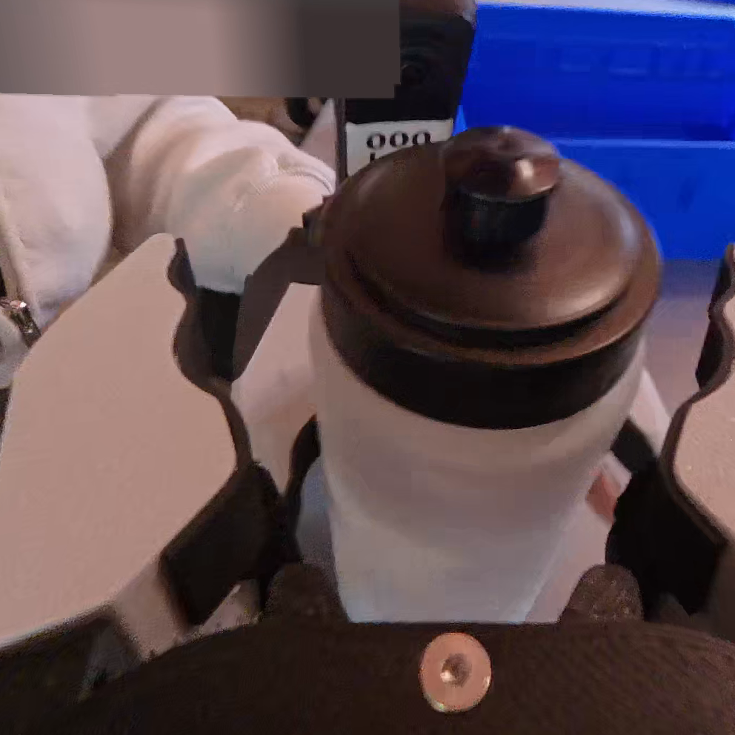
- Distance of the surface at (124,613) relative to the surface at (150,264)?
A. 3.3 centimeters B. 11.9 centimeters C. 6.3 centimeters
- C. 6.3 centimeters
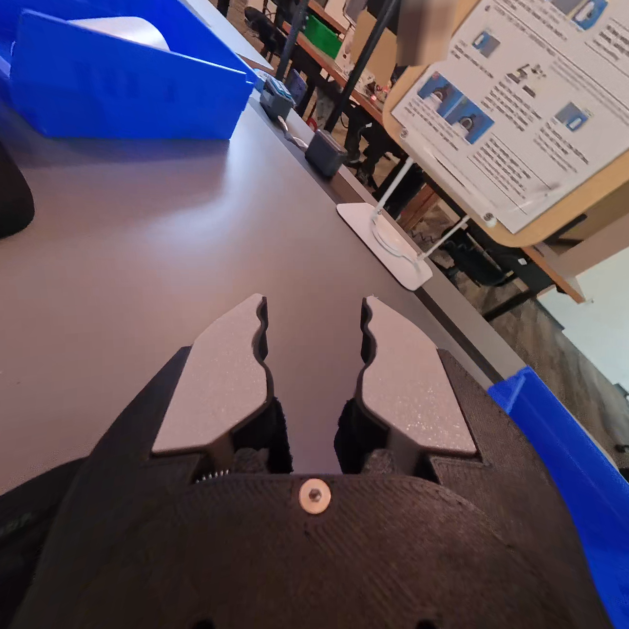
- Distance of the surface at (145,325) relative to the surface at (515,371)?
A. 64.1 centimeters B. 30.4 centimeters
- A. 64.1 centimeters
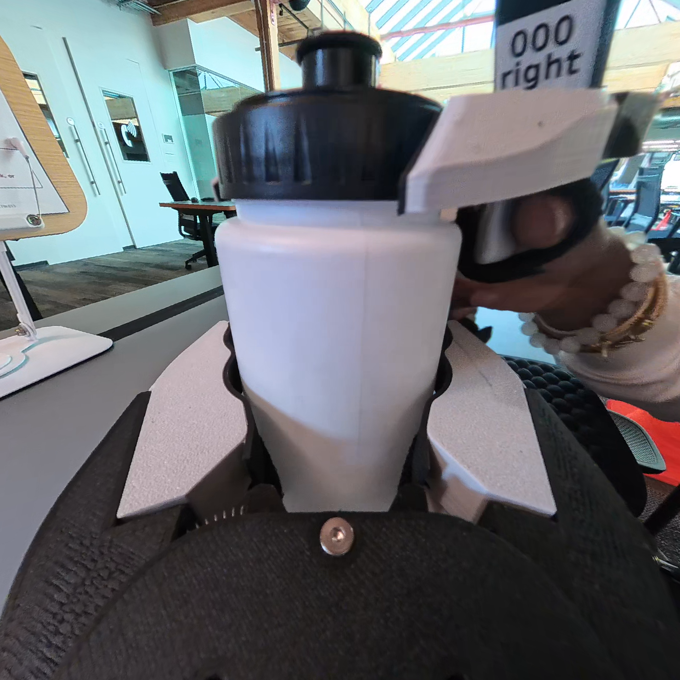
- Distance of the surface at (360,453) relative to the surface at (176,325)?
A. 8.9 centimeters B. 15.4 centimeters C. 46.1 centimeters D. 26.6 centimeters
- C. 46.1 centimeters
